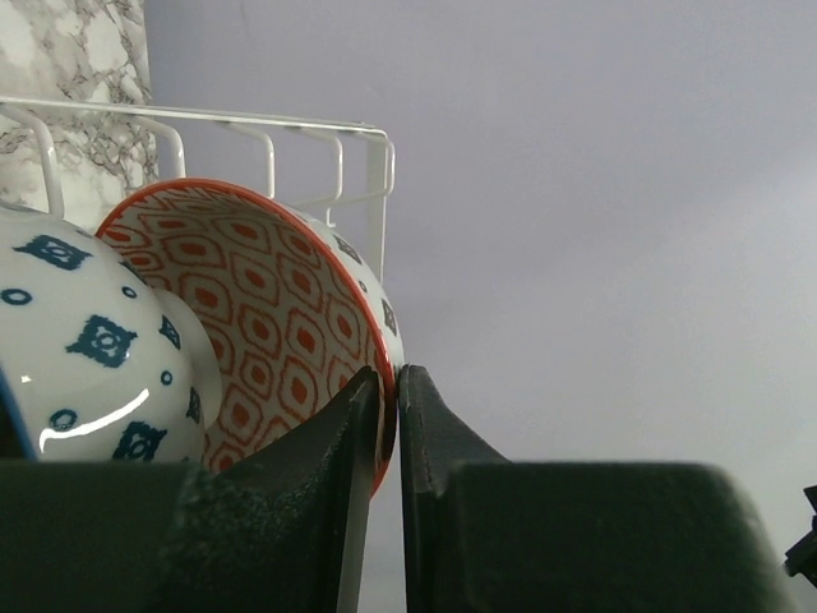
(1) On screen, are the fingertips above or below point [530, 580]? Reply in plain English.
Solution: The fingertips appear above point [530, 580] in the picture.
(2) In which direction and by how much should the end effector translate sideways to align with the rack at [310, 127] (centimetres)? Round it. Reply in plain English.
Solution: The sideways correction needed to align the end effector with the rack at [310, 127] is 4 centimetres to the left.
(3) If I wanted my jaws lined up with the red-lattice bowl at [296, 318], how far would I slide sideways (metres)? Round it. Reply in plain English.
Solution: Measured sideways from the fingers, the position of the red-lattice bowl at [296, 318] is 0.03 metres to the left.
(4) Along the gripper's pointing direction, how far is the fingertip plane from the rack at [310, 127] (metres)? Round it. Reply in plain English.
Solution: Only counting the approach direction, the rack at [310, 127] is forward of the fingertip plane by 0.13 metres.
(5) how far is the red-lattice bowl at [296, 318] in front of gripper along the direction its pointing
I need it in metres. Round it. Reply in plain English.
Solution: Ignoring sideways offset, the red-lattice bowl at [296, 318] is ahead of the fingertips along the gripper's pointing direction by 0.03 metres.
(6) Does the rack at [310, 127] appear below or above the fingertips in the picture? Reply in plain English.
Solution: The rack at [310, 127] appears above the fingertips in the picture.
